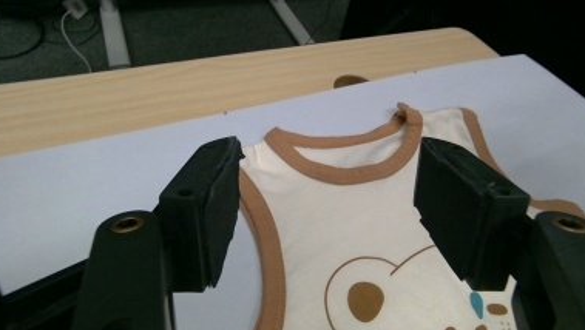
Next, the distance between the neckline at (349, 170) and pixel (153, 235). Use cm. Round it.
19 centimetres

How far is pixel (287, 245) from me, looking through this camera? Use cm. Round it.
21 centimetres

i need the depth for pixel (539, 142)
Use cm. Round it.
31 centimetres

Camera distance of the neckline at (349, 170)? Use cm. Round it.
25 centimetres

How far away from the viewer does pixel (400, 204) sit? Use cm. Round it.
24 centimetres

Can you tell how far pixel (99, 198) is from the camera? Use cm. Round it.
21 centimetres

what is distance of pixel (153, 235) to the camera
Use cm. Round it.
7 centimetres

